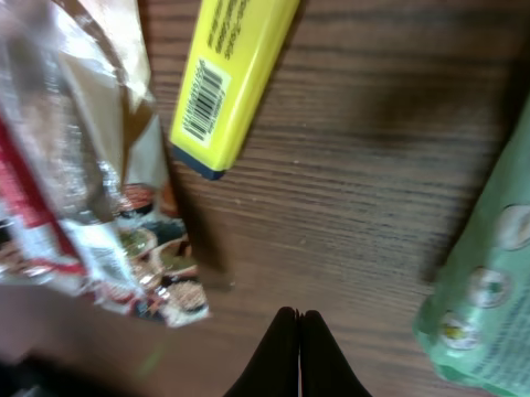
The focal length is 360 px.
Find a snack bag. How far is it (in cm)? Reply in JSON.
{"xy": [78, 232], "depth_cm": 14.6}
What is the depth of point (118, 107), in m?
0.14
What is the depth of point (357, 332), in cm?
16.9
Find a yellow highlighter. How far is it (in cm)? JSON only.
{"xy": [243, 25], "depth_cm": 9.6}
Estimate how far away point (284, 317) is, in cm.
8.6
